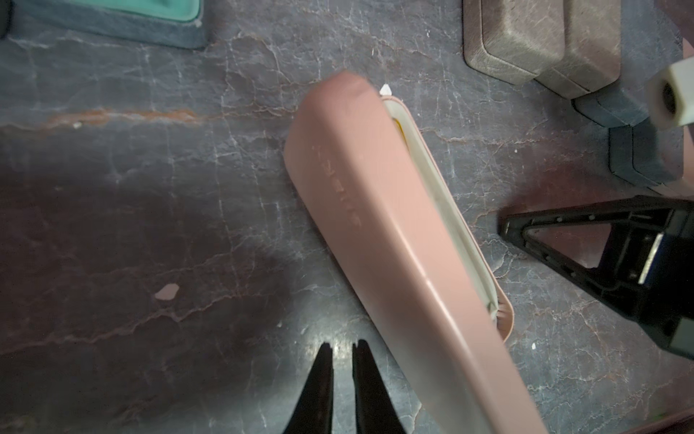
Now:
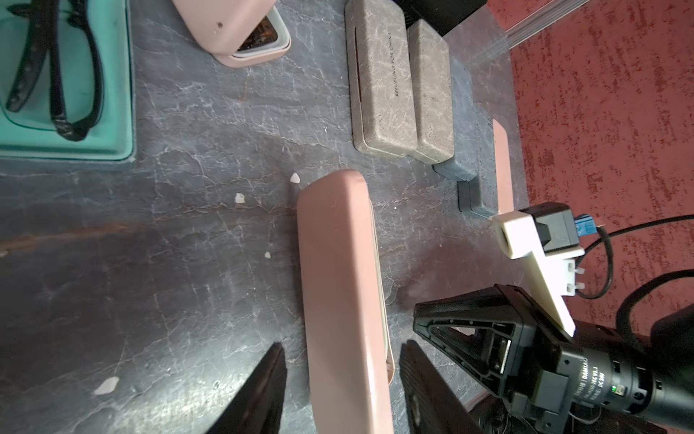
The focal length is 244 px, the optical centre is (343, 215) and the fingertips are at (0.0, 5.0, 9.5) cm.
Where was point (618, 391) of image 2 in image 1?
out of view
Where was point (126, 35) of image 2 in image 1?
out of view
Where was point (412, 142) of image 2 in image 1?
[557, 47]
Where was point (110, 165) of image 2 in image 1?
[175, 28]
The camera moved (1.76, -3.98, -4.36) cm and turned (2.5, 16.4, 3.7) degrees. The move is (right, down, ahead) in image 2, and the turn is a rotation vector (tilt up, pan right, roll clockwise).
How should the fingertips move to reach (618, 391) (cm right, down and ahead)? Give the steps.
Match in image 1: out of view, so can't triangulate
Estimated depth ≈ 17.0 cm
Right of the camera ≈ 19.3 cm
Down from the camera ≈ 11.6 cm
Offset = (right, down, depth) − fingertips = (19.3, 11.6, 17.0) − (0.0, 5.0, 9.5) = (19.3, 6.6, 7.5) cm
Between the fingers? no
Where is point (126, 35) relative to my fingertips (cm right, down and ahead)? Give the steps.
Match in image 1: out of view, so can't triangulate
Estimated depth ≈ 13.7 cm
Right of the camera ≈ -12.3 cm
Down from the camera ≈ -9.5 cm
Offset = (right, down, depth) − fingertips = (-12.3, -9.5, 13.7) − (0.0, 5.0, 9.5) = (-12.3, -14.5, 4.2) cm
Between the fingers? no
